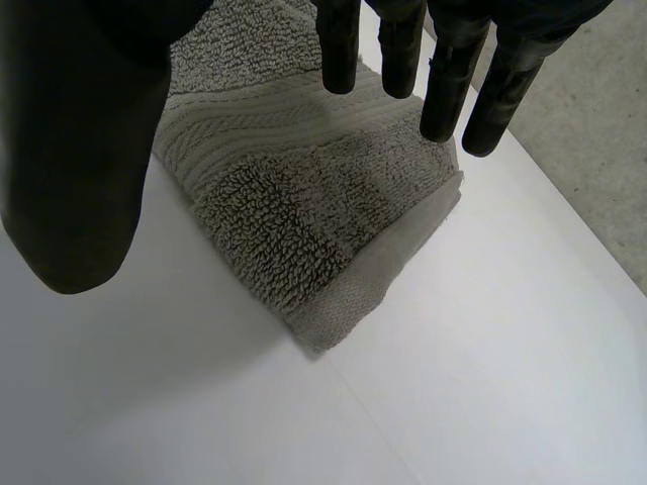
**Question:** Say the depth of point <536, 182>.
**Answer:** Roughly 503 millimeters.

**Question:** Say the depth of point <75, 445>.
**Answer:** Roughly 93 millimeters.

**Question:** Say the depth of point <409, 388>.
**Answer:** Roughly 165 millimeters.

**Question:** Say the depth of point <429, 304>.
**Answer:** Roughly 202 millimeters.

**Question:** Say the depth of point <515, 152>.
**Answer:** Roughly 525 millimeters.

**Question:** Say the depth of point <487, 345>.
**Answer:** Roughly 218 millimeters.

